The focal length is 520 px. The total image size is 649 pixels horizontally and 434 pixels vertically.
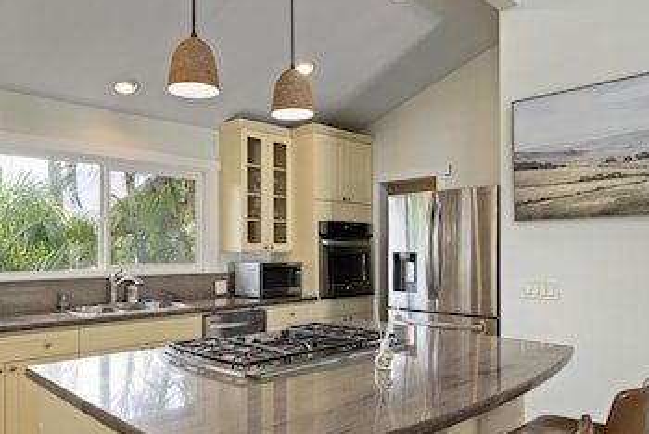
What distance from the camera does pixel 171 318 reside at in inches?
138

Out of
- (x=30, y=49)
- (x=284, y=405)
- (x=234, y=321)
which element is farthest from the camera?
(x=234, y=321)

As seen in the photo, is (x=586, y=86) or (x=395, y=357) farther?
(x=586, y=86)

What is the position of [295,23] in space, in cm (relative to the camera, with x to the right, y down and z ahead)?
(-21, -129, 367)

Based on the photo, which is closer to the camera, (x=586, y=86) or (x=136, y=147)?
(x=586, y=86)

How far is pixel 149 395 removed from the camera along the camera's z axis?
4.53 feet

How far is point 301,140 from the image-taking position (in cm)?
488

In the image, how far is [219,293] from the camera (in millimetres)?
4561

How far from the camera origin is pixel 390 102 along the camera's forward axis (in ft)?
16.7

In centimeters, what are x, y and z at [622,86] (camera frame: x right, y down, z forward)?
(162, -70, 312)

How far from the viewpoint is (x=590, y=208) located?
10.4 ft

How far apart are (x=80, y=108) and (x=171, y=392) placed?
119 inches

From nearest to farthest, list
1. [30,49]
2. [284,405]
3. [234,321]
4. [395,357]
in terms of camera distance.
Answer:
[284,405], [395,357], [30,49], [234,321]

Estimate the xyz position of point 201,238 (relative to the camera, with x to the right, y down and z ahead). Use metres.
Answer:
(-1.09, 0.20, 4.52)

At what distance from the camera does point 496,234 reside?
12.1 ft

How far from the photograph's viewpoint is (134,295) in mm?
3871

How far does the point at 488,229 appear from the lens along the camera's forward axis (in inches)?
146

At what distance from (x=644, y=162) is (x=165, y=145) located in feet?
10.8

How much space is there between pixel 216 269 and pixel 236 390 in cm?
320

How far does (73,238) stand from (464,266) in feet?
9.45

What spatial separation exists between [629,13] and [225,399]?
3072mm

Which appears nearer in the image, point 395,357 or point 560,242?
point 395,357

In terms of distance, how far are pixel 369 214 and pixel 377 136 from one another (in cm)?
77
